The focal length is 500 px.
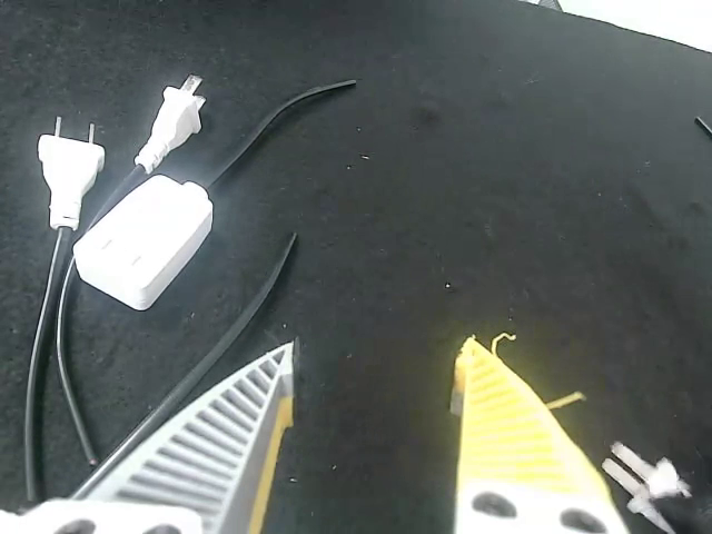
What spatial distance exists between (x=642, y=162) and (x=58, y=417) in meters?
0.341

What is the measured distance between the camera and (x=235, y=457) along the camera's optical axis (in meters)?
0.087

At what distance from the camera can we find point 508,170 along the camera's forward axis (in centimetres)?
28.7

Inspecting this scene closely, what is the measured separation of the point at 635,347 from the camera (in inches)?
9.48

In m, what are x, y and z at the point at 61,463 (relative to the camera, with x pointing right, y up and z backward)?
(-0.088, -0.063, -0.158)

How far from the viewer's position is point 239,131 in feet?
0.823

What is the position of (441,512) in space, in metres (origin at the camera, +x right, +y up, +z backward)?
(0.034, -0.088, -0.179)

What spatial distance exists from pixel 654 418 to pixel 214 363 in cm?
18.9

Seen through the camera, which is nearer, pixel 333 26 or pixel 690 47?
pixel 333 26

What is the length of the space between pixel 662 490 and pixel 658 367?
0.197ft

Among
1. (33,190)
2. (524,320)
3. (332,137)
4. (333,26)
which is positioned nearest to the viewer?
(33,190)

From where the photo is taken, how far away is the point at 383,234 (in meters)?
0.240

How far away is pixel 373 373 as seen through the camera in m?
0.201

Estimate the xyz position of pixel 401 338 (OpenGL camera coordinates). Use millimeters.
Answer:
(24, -32, -212)

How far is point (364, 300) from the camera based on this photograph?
0.713 ft

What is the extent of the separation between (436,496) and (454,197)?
0.146m

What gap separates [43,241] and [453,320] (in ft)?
0.554

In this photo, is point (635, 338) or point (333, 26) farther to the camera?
point (333, 26)

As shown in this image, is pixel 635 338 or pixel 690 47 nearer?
pixel 635 338

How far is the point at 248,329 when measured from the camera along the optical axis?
0.648ft

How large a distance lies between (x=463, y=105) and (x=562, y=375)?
0.171 metres

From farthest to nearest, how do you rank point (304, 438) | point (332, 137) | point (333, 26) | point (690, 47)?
point (690, 47) > point (333, 26) > point (332, 137) > point (304, 438)

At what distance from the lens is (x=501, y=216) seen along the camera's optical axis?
0.870ft
